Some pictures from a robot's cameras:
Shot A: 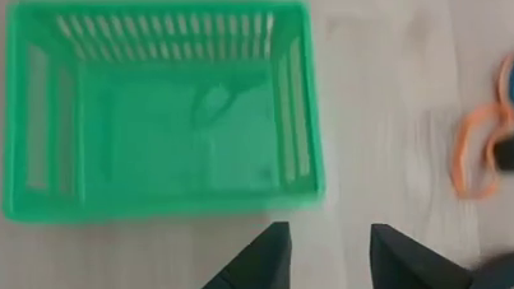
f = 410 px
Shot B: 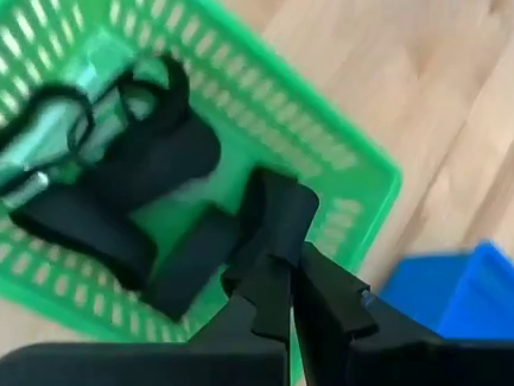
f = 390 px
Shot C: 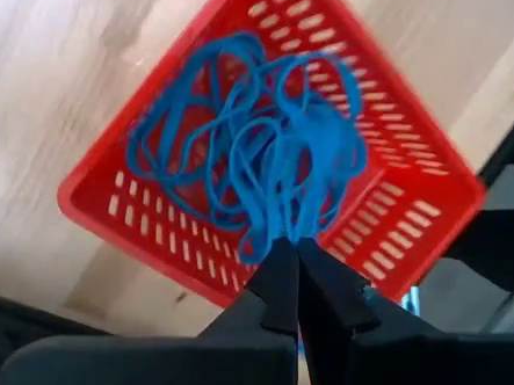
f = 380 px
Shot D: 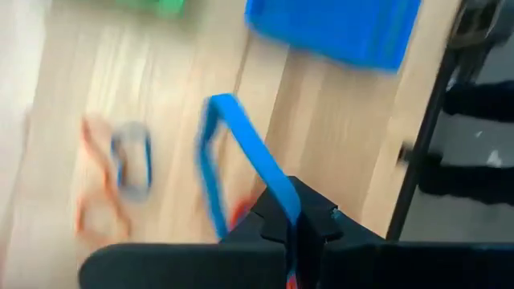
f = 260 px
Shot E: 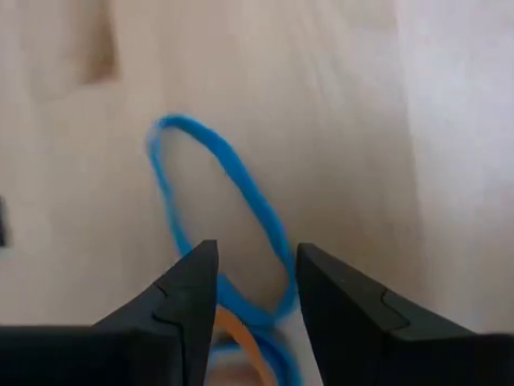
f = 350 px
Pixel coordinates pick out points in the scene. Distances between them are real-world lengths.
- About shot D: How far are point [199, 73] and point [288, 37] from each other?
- approximately 9.8 cm
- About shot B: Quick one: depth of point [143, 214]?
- approximately 17.2 cm
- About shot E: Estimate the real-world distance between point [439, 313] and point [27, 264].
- approximately 16.1 cm
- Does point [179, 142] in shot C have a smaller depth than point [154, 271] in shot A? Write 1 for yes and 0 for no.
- 1
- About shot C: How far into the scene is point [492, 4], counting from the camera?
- approximately 21.2 cm
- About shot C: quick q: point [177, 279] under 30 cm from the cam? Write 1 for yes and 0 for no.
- 1
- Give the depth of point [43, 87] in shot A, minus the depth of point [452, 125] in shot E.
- 13.3 cm
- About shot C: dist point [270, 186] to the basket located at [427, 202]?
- approximately 8.5 cm
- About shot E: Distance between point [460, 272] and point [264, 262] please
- approximately 5.6 cm
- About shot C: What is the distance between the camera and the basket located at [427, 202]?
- approximately 19.3 cm
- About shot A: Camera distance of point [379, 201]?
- approximately 26.4 cm
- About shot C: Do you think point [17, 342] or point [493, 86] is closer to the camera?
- point [17, 342]
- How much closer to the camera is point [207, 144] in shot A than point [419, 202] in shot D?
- 12.2 cm
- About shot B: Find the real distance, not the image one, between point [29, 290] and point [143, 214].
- approximately 6.7 cm
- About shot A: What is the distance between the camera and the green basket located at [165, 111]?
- approximately 26.7 cm
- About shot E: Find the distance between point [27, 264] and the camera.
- approximately 14.5 cm
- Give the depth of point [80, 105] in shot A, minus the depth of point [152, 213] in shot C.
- 10.5 cm
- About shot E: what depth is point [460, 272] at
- approximately 10.1 cm
